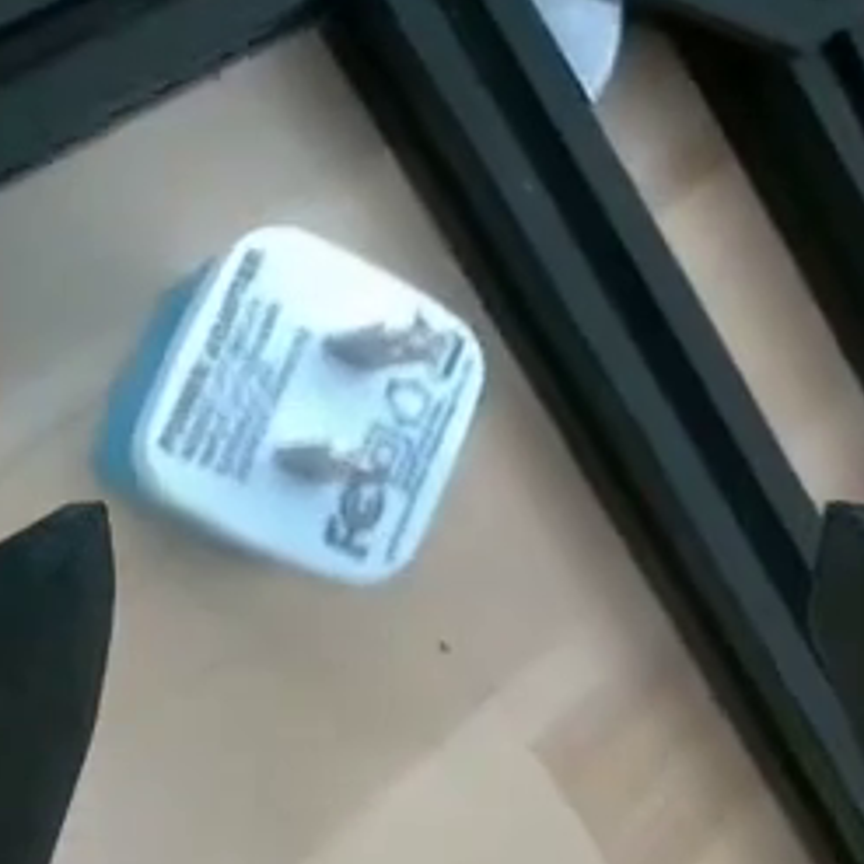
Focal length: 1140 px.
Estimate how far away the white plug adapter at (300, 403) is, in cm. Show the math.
Real size ~ 3.2 cm
Endpoints: (231, 542), (370, 264)
Size in the image = sqrt((370 - 231)**2 + (542 - 264)**2) = 311 px
Distance from the camera = focal length * real size / size in the image = 1140 * 3.2 / 311 = 11.7 cm
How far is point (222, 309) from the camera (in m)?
0.12
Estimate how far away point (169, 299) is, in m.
0.15
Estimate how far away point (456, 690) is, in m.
0.16
